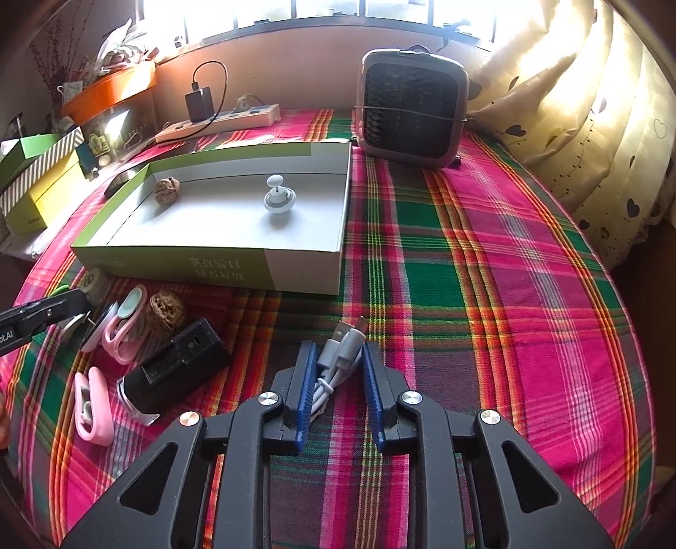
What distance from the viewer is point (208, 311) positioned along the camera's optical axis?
0.144 meters

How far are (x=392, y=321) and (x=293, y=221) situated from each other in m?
0.107

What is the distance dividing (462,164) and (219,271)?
30.8 centimetres

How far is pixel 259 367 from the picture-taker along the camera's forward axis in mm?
124

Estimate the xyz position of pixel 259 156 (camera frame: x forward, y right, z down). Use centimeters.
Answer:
(22.6, -7.5, -12.4)

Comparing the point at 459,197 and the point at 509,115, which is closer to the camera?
the point at 459,197

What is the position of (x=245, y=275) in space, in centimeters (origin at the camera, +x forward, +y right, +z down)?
(14.2, -5.1, -0.5)

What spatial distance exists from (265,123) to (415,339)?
0.413 metres

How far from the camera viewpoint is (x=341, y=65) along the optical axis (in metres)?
0.390

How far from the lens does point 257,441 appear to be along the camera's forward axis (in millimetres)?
59

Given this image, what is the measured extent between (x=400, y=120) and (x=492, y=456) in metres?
0.275

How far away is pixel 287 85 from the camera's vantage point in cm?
43.1

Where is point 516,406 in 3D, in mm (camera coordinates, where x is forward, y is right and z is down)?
(104, 98, 67)

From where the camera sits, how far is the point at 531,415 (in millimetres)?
99

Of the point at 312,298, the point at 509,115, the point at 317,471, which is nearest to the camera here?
the point at 317,471

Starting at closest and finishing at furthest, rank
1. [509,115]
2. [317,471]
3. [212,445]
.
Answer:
[212,445] → [317,471] → [509,115]

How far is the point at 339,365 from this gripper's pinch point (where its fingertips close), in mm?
14

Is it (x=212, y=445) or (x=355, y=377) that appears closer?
(x=212, y=445)

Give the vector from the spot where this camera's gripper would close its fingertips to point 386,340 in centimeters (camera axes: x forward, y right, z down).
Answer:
(0.5, 2.6, -0.6)

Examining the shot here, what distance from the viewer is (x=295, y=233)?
185mm

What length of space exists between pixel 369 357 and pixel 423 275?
0.256 ft

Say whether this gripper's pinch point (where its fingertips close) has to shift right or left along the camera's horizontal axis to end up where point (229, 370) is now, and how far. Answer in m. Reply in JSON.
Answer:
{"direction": "left", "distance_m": 0.057}

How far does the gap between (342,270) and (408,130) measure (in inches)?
6.88

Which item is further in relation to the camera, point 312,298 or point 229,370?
point 312,298

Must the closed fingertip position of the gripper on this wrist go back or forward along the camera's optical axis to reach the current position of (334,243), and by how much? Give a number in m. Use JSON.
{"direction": "forward", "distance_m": 0.047}

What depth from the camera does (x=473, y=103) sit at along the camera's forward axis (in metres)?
0.354

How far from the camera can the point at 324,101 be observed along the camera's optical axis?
1.495 feet
